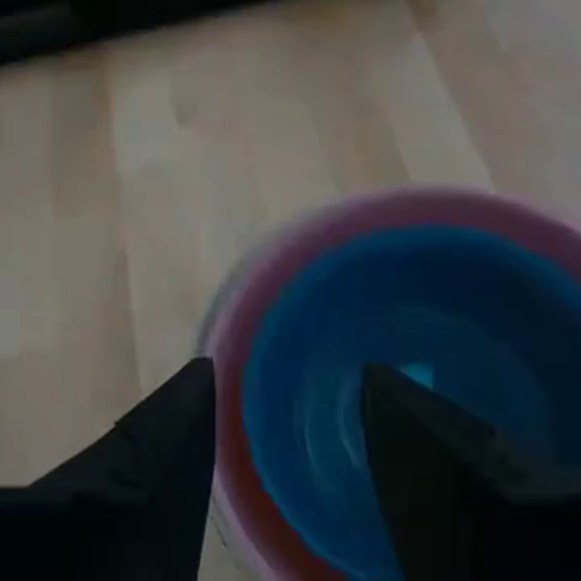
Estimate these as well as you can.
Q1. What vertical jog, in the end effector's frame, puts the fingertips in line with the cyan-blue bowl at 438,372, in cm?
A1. Down: 4.3 cm.

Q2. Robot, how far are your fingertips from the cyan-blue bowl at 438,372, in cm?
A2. 11.6 cm.

